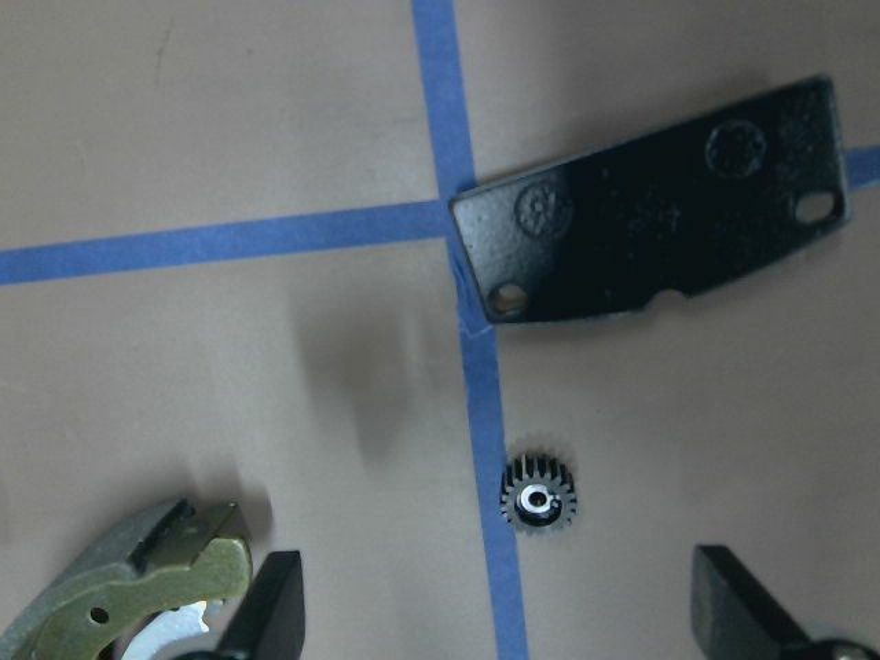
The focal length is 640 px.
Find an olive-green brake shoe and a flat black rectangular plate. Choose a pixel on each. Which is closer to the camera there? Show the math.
Olive-green brake shoe: at (123, 605), depth: about 17.8 cm
Flat black rectangular plate: at (659, 206), depth: about 14.8 cm
Depths: 14.8 < 17.8
Closer to the camera: flat black rectangular plate
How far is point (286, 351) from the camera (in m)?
0.18
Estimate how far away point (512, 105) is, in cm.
15.3
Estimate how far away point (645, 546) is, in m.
0.19
